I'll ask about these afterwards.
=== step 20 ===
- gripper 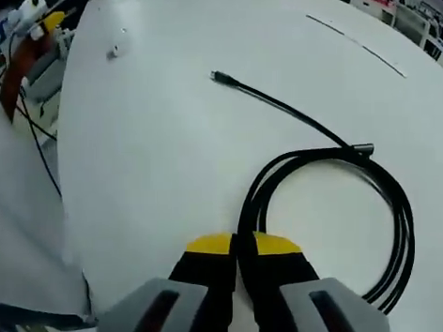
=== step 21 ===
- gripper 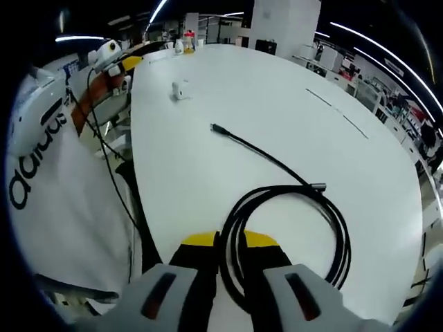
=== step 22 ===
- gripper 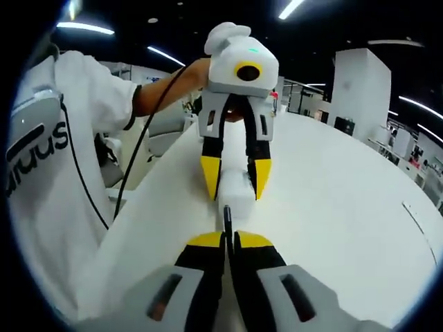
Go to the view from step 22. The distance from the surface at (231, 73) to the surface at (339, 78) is 377.7 cm.
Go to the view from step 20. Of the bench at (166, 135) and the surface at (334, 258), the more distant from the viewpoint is the bench at (166, 135).
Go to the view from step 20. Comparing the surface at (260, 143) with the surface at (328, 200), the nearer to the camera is the surface at (328, 200).
